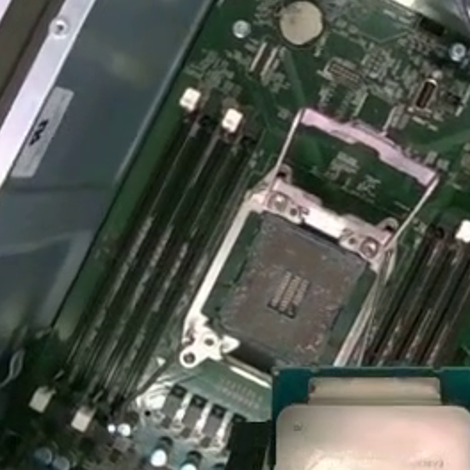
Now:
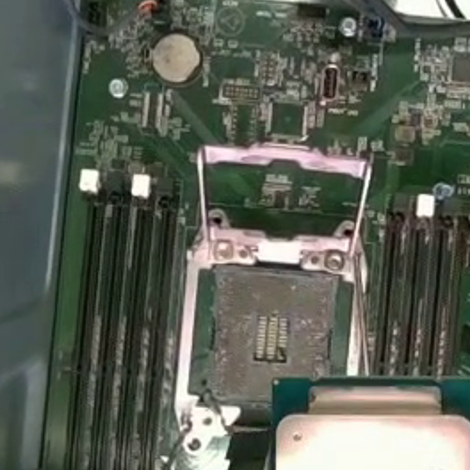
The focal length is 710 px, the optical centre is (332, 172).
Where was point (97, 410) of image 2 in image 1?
[118, 296]
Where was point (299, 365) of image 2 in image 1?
[304, 325]
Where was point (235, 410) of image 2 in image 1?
[235, 342]
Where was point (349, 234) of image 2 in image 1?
[391, 230]
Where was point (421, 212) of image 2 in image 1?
[459, 235]
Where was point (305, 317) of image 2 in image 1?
[325, 287]
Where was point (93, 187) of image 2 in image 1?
[191, 106]
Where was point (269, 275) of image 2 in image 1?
[308, 238]
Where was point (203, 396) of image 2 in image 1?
[213, 320]
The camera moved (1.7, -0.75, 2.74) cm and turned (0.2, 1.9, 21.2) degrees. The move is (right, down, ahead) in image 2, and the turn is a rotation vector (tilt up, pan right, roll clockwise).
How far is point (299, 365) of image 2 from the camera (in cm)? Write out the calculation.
Same point in image 1: (304, 325)
Lens distortion: small
Corrected for the turn = (304, 325) rotated by (-0.2, -1.9, -21.2) degrees = (339, 332)
Disparity in x = 339 − 299 = 40 px
Pixels from centre = 339 − 332 = 7 px
Depth = (focal length × move right − pixels from centre × move ahead) / disparity = (710 × 1.7 − 7 × 2.74) / 40 = (1207 − 19.18) / 40 = 1187.82 / 40 = 29.7 cm
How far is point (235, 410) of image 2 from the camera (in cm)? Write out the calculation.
Same point in image 1: (235, 342)
Lens distortion: small
Corrected for the turn = (235, 342) rotated by (-0.2, -1.9, -21.2) degrees = (280, 373)
Disparity in x = 280 − 235 = 45 px
Pixels from centre = 280 − 332 = -52 px
Depth = (focal length × move right − pixels from centre × move ahead) / disparity = (710 × 1.7 − (-52) × 2.74) / 45 = (1207 − (-142.48)) / 45 = 1349.48 / 45 = 30.0 cm
